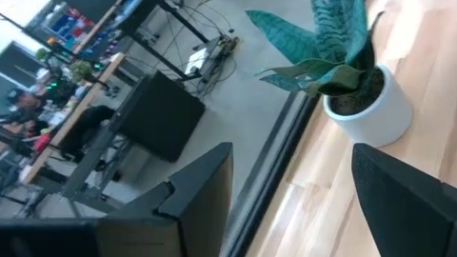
### what's the side-to-side gap from the fingers to the white pot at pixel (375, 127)
Answer in cm.
Right: 12.9 cm

### The white pot is how far from the camera? Answer in cm.
Roughly 39.3 cm

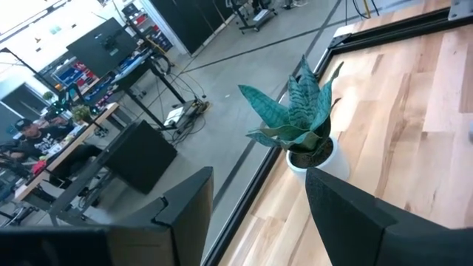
### what's the side-to-side gap from the fingers to the white pot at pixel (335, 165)
Answer in cm.
Right: 15.6 cm

### The white pot is how far from the camera? Answer in cm.
Roughly 41.1 cm

